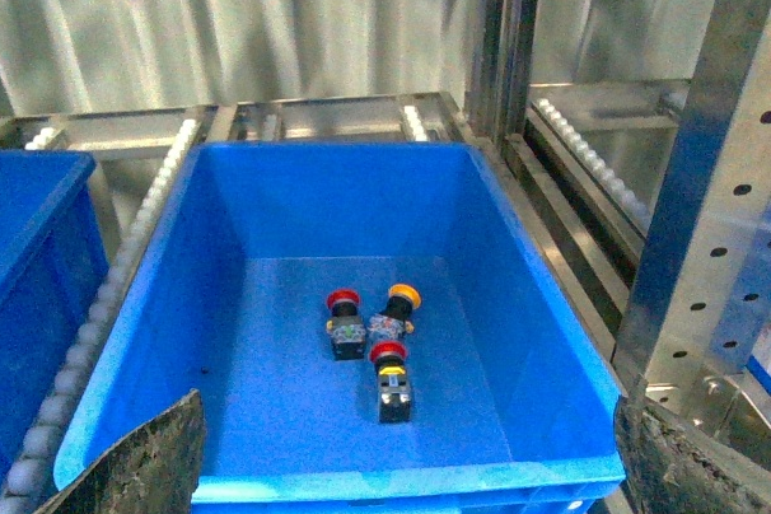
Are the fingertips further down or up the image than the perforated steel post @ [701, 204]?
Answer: down
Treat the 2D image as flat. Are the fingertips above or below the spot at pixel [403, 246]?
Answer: below
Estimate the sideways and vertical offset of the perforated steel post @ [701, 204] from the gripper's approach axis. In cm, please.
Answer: 22.9 centimetres to the right, 5.0 centimetres down
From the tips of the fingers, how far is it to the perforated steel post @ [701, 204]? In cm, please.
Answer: ~35.5 centimetres
